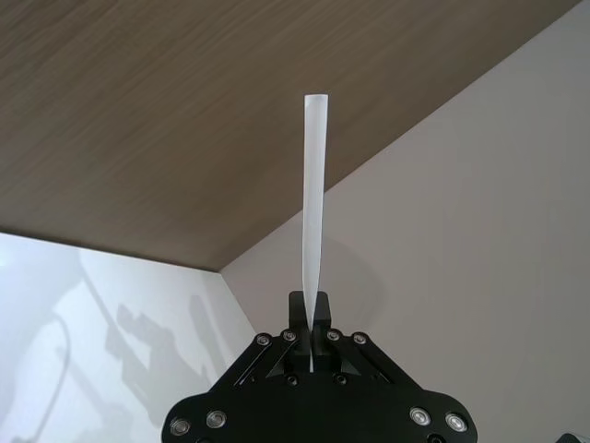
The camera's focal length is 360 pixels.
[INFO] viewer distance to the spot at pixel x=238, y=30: 11.4 inches
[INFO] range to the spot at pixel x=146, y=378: 15.2 inches
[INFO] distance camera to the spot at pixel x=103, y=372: 13.2 inches
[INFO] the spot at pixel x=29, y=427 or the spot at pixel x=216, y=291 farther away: the spot at pixel x=216, y=291
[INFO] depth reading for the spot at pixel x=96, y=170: 13.1 inches
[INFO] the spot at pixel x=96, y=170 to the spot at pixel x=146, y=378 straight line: 8.8 inches
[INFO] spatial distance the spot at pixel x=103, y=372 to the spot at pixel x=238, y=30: 12.8 inches
